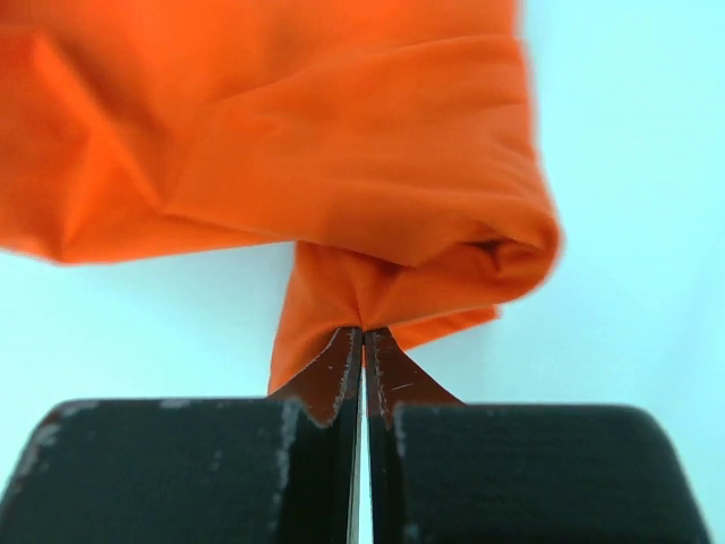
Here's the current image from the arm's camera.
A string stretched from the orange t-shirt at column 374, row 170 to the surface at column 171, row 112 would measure 11.2 cm.
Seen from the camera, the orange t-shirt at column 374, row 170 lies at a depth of 17.0 cm.
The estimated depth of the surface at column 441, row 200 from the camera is 14.2 cm.
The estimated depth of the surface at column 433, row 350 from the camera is 22.8 cm.
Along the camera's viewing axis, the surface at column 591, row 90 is 21.3 cm out.
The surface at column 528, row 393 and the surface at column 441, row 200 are 13.4 cm apart.
